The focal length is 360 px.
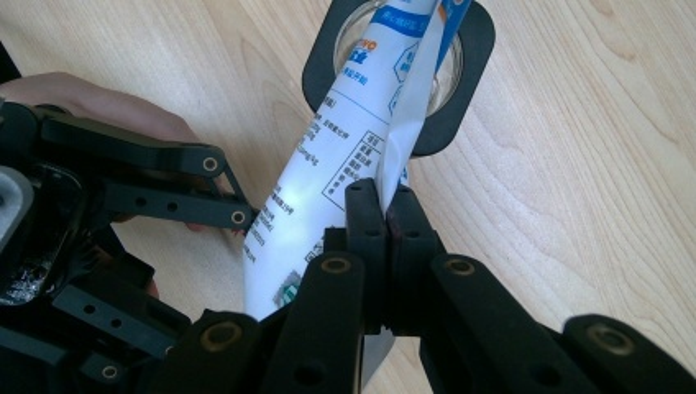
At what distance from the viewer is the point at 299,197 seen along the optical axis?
126mm

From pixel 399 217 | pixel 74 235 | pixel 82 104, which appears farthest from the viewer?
pixel 82 104

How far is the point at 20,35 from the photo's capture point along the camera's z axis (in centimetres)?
23.4

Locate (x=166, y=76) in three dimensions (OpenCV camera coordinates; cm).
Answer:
(-12.0, -8.0, 23.6)

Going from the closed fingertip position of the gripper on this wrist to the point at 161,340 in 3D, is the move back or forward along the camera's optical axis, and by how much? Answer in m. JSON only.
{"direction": "forward", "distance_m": 0.025}

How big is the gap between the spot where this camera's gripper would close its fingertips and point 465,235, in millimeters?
150

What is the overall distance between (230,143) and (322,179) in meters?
0.144

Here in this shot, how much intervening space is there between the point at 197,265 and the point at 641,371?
0.241 metres

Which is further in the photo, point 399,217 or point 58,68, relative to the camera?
point 58,68

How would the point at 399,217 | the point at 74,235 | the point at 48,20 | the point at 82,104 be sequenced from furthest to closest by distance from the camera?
1. the point at 48,20
2. the point at 82,104
3. the point at 74,235
4. the point at 399,217

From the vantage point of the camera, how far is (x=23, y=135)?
0.108 m

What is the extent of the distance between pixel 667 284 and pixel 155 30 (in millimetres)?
389

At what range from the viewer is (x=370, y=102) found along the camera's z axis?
0.359ft

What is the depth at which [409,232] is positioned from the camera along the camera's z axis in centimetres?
8.1

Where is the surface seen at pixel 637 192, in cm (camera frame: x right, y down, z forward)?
(19.9, -0.3, 24.3)

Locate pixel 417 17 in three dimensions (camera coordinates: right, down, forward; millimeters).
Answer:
(22, -55, 109)

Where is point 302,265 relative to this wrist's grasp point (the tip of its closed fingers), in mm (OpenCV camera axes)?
(-24, 17, 12)

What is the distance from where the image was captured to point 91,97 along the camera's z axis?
0.156 metres

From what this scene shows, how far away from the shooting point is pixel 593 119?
0.788 feet

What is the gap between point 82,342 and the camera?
0.131 meters

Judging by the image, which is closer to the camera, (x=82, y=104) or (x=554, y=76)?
(x=82, y=104)

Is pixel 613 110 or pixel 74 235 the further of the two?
pixel 613 110

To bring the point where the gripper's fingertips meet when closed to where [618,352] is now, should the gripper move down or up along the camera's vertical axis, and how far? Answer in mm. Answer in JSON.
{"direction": "down", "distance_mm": 17}

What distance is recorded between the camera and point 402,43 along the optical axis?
0.109 metres

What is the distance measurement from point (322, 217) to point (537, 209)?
0.182 meters

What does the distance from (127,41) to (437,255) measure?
25.5cm

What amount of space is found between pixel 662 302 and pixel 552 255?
0.280 ft
